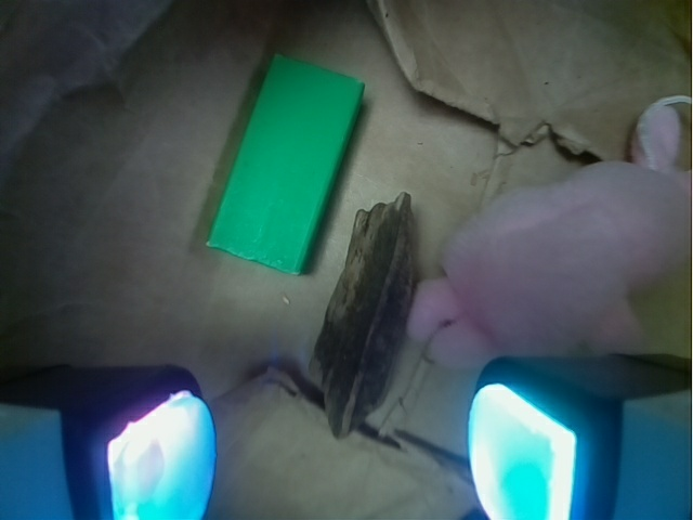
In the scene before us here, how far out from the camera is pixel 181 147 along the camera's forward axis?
10.5 cm

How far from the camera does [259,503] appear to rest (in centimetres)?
11.0

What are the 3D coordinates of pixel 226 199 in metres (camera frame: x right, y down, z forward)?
(-0.030, -0.019, 0.104)

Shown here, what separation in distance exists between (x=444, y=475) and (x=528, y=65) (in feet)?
0.433

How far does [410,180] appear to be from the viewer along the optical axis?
11.5 cm

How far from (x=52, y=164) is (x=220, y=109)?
0.163 ft

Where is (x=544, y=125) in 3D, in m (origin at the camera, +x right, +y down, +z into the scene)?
(0.068, -0.044, 0.109)

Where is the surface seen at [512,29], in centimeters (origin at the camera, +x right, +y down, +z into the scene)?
(6.1, -7.8, 11.1)

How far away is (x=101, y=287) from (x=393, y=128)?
0.330 feet

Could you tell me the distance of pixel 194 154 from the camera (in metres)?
0.108

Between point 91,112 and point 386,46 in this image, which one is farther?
point 386,46

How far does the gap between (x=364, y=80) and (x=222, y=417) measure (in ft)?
0.391

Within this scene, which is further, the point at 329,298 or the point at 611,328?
the point at 329,298

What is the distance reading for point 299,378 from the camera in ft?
0.371

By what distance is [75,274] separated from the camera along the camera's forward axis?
0.295 feet

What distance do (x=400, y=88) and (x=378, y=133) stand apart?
17 millimetres

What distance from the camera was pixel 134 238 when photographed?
0.333 feet

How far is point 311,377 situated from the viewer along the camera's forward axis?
0.113m

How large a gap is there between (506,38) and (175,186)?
0.116 m

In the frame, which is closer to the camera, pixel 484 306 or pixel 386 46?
pixel 484 306

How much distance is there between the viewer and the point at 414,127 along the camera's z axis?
11.6cm
